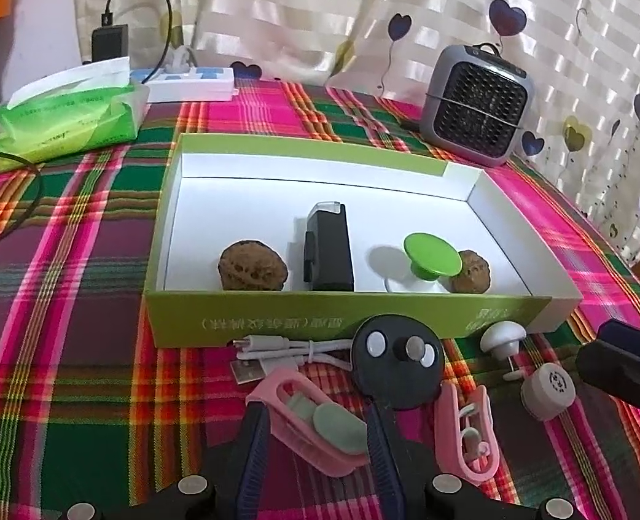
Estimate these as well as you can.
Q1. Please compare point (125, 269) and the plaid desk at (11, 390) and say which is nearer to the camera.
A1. The plaid desk at (11, 390) is closer.

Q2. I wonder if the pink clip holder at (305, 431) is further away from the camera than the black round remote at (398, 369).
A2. nope

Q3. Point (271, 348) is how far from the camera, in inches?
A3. Maybe 5.9 inches.

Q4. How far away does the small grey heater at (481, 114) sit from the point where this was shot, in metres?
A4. Maybe 0.385 metres.

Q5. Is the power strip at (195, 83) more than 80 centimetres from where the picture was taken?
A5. nope

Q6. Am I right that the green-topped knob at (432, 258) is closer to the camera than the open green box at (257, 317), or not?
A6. nope

